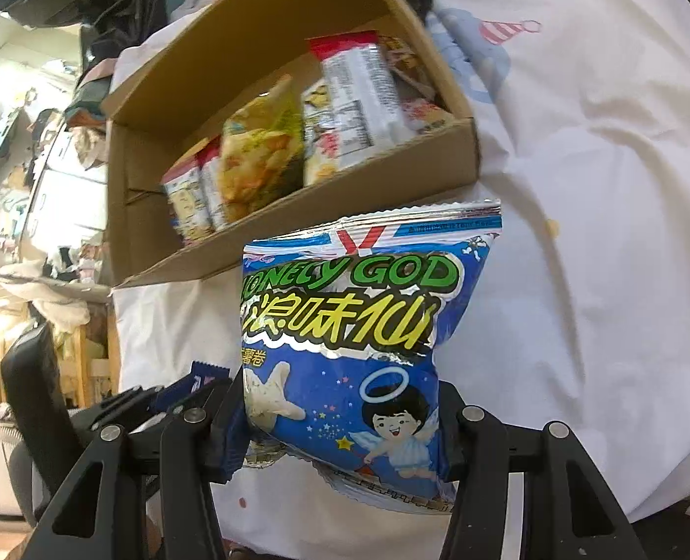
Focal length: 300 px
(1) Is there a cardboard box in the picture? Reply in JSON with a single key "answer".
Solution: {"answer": "yes"}
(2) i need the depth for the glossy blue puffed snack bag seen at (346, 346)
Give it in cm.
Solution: 7.9
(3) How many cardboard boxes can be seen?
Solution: There is one cardboard box.
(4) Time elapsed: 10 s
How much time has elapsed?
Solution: 10 seconds
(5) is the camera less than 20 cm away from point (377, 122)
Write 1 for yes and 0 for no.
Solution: 1
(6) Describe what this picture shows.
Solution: A black gripper holds a blue snack bag over a white cloth, next to an open cardboard box with more packaged snacks inside.
